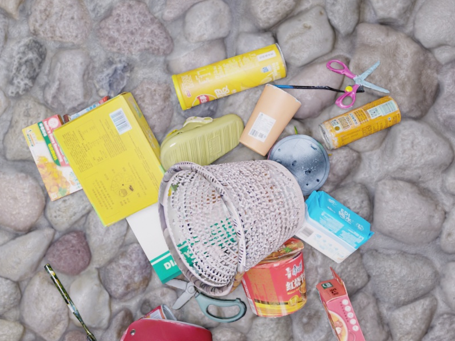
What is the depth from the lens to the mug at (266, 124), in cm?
99.3
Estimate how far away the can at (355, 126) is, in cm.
99.9
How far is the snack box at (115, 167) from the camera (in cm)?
98.5
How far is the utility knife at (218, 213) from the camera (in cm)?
103.0
